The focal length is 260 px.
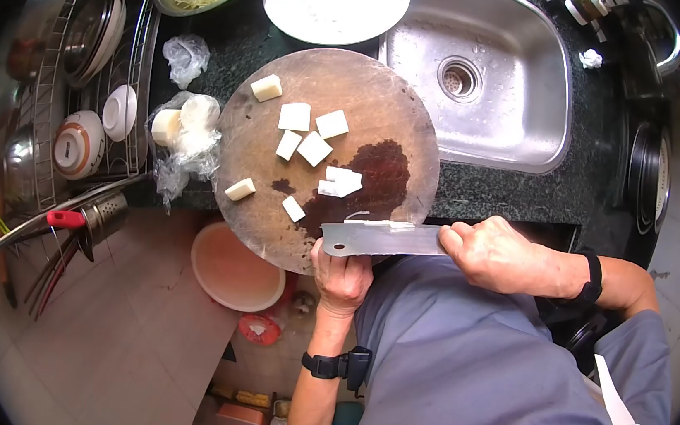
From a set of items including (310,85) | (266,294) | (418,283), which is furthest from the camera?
(266,294)

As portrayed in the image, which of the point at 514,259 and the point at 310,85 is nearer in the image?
the point at 514,259

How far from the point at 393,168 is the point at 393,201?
0.044m

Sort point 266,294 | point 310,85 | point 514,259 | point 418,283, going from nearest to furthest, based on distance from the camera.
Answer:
point 514,259 < point 310,85 < point 418,283 < point 266,294

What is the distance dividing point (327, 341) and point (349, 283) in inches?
4.20

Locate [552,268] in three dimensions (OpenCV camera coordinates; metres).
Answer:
(0.224, 0.057, 0.194)

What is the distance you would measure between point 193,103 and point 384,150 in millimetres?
275

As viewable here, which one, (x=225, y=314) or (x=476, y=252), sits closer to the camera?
(x=476, y=252)

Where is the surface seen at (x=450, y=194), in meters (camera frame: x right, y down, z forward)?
(0.174, -0.029, 0.373)

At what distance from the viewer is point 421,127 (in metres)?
0.303

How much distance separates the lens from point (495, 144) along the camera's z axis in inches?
19.07

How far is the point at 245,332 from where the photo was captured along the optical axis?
50.04 inches

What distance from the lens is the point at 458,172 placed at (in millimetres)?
363

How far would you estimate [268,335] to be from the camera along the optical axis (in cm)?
127.9

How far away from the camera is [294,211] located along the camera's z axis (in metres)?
0.336

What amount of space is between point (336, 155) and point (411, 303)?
0.749 feet

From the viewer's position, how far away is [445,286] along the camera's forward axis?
318mm

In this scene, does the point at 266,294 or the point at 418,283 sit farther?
the point at 266,294

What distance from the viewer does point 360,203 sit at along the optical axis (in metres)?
0.335

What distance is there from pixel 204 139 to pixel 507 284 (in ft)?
1.349

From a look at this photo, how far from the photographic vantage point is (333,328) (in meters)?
0.344

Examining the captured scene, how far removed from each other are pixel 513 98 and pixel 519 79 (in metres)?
0.054

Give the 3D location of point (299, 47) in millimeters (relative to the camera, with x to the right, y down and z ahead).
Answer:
(-59, -236, 306)
